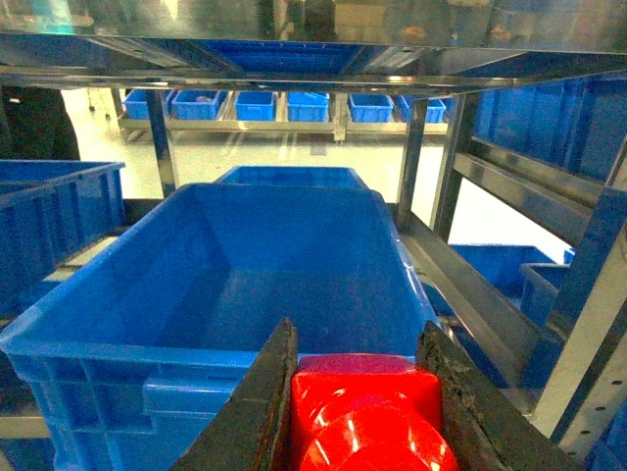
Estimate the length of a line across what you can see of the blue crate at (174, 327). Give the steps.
Physical size ≈ 41.1 cm
Endpoints: (34, 393), (393, 226)
Apparent size = √((393 − 34)² + (393 − 226)²) = 396 px
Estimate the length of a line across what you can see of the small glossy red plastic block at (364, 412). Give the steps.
Physical size ≈ 3.0 cm
Endpoints: (292, 412), (441, 412)
Apparent size = 441 − 292 = 149 px
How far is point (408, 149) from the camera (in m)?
1.023
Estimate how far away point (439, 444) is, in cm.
6.8
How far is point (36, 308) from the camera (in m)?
0.317
